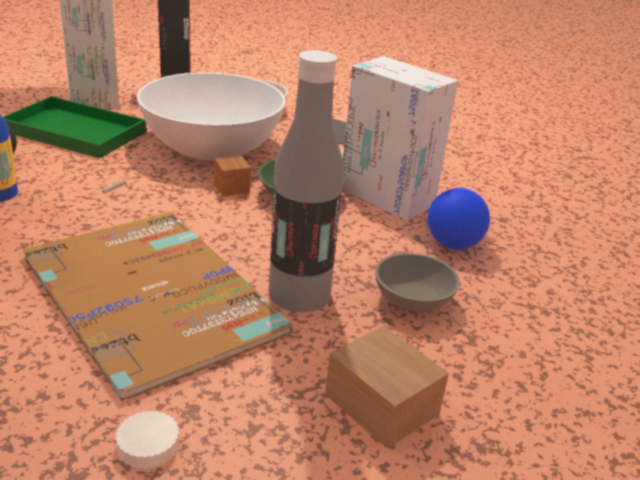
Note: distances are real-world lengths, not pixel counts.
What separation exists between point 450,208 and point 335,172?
0.19 meters

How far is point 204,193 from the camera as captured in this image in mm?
843

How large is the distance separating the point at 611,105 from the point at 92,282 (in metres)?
0.95

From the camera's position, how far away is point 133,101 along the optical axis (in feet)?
3.52

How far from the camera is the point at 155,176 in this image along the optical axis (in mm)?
870

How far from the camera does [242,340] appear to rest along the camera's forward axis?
23.80 inches

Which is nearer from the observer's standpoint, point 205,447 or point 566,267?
point 205,447

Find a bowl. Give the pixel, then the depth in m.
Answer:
(416, 281), 0.708 m

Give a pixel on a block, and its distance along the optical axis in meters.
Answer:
[385, 385], 0.521 meters

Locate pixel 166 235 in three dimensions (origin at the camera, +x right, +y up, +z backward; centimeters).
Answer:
(-15.9, 0.5, -73.9)

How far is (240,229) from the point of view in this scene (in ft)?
2.55

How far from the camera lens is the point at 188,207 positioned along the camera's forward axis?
81.1 cm

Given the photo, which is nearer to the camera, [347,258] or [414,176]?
[347,258]

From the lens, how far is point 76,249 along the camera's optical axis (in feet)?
2.31

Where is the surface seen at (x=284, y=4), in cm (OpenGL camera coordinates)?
(-8.3, 55.0, -166.8)

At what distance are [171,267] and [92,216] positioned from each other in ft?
0.48

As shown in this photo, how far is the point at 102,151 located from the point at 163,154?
0.248ft

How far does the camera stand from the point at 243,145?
2.891 ft
